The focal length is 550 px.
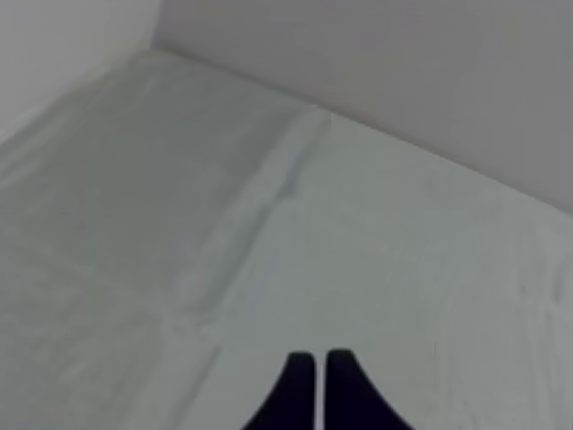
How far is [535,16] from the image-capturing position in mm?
562

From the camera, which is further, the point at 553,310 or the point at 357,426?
the point at 553,310

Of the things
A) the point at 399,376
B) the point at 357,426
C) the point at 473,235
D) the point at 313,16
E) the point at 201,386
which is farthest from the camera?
the point at 313,16

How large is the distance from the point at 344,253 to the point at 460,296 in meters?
0.11

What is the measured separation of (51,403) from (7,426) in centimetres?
3.1

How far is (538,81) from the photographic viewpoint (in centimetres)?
59.4

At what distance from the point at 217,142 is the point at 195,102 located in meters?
0.08

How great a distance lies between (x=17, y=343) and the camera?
0.31 meters

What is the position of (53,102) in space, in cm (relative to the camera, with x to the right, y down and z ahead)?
(-24.4, -11.9, 52.9)

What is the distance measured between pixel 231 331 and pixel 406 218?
0.793 feet

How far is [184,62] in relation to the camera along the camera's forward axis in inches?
26.62

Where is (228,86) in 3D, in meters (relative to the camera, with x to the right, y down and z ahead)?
(-0.071, -0.155, 0.650)

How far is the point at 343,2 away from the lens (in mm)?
609

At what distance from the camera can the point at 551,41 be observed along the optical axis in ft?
1.87

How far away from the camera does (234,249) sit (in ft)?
1.42

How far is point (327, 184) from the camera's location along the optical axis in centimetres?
53.9

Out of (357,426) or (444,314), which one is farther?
(444,314)

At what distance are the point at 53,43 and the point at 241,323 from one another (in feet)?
1.13

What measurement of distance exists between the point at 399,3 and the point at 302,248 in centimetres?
32.9

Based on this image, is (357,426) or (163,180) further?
(163,180)

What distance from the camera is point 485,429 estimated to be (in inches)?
13.75

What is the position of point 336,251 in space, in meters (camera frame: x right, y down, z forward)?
(0.042, 0.030, 0.462)

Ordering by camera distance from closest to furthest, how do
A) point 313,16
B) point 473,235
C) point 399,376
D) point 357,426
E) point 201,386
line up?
point 357,426
point 201,386
point 399,376
point 473,235
point 313,16
